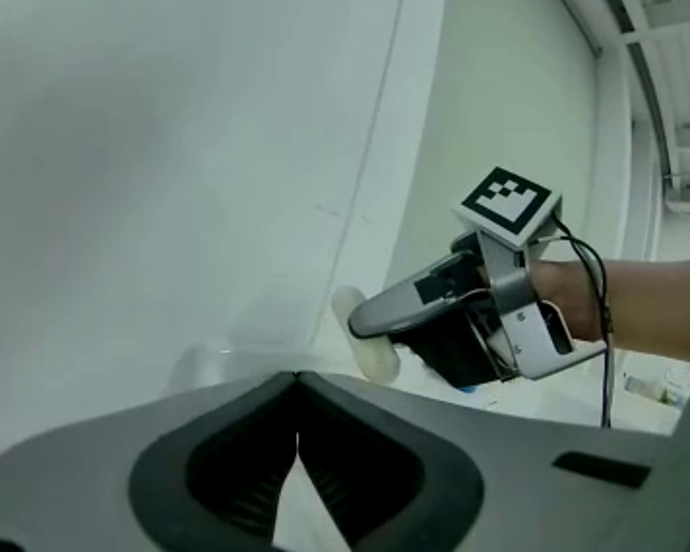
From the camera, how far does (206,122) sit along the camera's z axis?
0.895ft

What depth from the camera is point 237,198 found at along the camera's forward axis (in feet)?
1.027

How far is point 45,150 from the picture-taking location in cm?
19.2

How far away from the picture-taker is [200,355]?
338 millimetres

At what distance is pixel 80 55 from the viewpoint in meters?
0.179

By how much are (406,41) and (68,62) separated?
465mm

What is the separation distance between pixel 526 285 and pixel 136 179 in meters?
0.364

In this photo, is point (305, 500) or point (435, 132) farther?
point (435, 132)

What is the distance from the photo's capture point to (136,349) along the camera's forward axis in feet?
0.977

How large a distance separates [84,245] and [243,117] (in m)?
0.235

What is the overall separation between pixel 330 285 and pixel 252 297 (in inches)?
4.25

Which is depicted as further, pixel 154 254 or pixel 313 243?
pixel 313 243

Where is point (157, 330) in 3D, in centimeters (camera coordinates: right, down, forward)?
(-21.8, 7.1, 30.5)

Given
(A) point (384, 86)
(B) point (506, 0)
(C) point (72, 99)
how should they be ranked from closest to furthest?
(C) point (72, 99) < (A) point (384, 86) < (B) point (506, 0)

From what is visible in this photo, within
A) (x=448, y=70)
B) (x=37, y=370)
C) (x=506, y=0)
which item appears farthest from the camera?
(x=506, y=0)

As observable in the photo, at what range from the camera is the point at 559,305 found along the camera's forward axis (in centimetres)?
18.9

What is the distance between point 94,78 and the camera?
7.73 inches

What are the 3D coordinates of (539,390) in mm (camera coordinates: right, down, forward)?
(480, 288, 667)

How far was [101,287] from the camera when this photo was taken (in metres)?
0.261

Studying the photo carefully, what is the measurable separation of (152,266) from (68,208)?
4.52 inches

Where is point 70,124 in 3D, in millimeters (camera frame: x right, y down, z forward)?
(-286, -153, 199)

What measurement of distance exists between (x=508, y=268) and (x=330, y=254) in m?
0.244

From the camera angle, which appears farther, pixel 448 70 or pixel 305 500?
pixel 448 70
